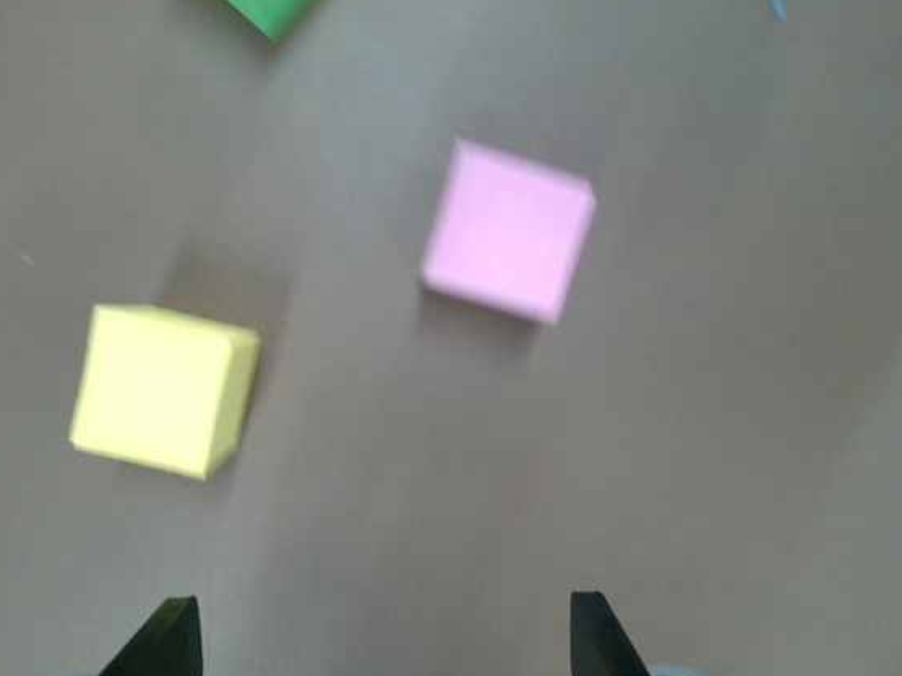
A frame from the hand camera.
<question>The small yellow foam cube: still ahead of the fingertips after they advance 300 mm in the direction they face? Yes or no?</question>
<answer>No</answer>
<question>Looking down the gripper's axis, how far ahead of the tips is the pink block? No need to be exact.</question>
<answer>Approx. 123 mm.</answer>
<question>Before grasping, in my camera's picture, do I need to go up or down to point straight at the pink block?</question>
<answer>It's up.</answer>
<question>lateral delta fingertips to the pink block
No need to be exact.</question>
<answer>Roughly 49 mm right.</answer>
